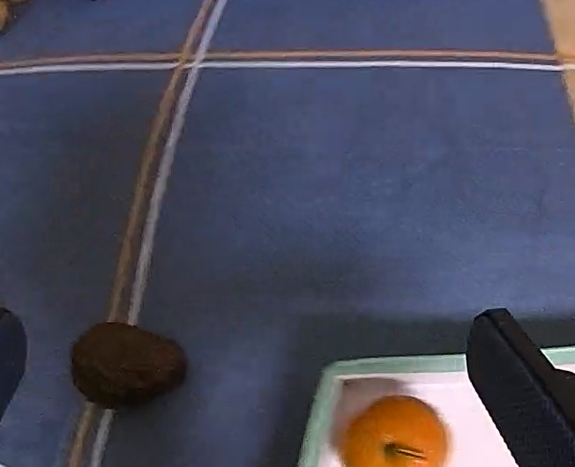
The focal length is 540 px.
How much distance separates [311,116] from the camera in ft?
0.812

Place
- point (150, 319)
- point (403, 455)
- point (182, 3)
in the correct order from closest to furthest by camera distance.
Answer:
point (403, 455)
point (150, 319)
point (182, 3)

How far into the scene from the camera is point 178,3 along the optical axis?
306 mm

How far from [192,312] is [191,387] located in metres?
0.031

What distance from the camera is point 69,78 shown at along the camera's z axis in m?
0.292

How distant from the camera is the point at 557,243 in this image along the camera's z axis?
0.647 ft

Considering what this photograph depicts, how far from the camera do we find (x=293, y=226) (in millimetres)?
225

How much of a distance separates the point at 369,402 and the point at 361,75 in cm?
15.5

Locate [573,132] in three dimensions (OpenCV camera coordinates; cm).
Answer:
(12.9, -4.1, 21.6)

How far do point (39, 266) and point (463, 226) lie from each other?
0.628 ft

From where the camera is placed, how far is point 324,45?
267 mm

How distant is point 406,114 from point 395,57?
0.037m

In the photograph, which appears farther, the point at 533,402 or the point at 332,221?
the point at 332,221

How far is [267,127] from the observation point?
249mm

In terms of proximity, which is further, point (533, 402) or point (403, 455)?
point (403, 455)

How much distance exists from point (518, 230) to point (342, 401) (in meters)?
0.097

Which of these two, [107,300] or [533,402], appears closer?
[533,402]

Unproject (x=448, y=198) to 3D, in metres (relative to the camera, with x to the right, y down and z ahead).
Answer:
(0.066, -0.013, 0.216)

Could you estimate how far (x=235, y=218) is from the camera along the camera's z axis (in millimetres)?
231

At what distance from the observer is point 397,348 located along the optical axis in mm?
197

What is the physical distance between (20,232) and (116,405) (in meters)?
0.111

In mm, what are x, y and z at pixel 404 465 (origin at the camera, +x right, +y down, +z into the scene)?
(37, 73, 155)

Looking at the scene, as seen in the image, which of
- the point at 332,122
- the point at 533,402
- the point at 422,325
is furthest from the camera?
the point at 332,122
